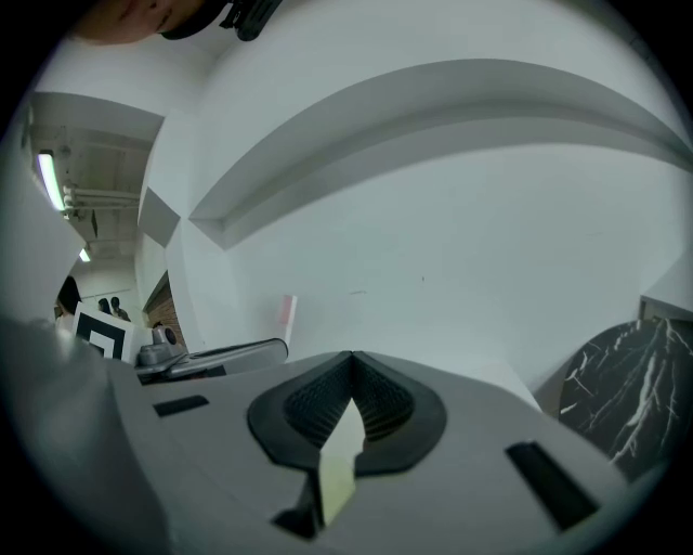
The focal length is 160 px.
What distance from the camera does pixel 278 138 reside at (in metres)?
0.320

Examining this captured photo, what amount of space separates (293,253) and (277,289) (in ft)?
0.491

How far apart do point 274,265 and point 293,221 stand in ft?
0.541

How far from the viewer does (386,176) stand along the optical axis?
373 mm

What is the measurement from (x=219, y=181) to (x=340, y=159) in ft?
1.249

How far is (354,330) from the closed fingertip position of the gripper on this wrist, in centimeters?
36.8

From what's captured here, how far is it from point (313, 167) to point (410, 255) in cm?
38.1

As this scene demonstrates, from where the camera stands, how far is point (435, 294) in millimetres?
372

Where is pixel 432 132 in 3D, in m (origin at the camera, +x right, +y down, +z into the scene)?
(0.212, -0.364, 0.313)

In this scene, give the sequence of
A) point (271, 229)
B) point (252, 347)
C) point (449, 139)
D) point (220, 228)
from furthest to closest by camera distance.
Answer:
1. point (220, 228)
2. point (271, 229)
3. point (449, 139)
4. point (252, 347)

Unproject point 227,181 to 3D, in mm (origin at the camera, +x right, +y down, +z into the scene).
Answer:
(-384, -294, 404)

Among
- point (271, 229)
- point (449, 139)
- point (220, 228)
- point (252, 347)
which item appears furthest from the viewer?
point (220, 228)

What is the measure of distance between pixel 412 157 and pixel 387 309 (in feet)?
1.298

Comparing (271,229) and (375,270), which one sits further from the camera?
(271,229)

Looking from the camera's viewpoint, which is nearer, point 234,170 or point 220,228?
point 234,170

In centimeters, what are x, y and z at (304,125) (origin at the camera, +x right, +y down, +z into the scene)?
(-10.8, -36.0, 30.4)

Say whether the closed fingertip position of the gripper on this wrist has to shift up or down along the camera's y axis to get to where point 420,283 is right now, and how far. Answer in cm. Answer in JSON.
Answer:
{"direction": "up", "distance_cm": 3.2}

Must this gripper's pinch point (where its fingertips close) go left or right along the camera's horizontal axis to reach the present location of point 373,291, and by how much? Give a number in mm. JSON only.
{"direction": "right", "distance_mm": 68}

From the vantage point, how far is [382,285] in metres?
0.415

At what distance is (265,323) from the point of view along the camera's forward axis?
0.590 metres

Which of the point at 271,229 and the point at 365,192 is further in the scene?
the point at 271,229

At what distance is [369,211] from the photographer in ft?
1.315

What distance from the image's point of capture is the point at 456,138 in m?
0.295

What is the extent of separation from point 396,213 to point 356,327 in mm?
327

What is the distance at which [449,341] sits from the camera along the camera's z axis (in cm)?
37.1

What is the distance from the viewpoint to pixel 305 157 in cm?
43.2

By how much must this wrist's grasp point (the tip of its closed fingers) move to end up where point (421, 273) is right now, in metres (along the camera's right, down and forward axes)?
(0.182, -0.056, 0.272)
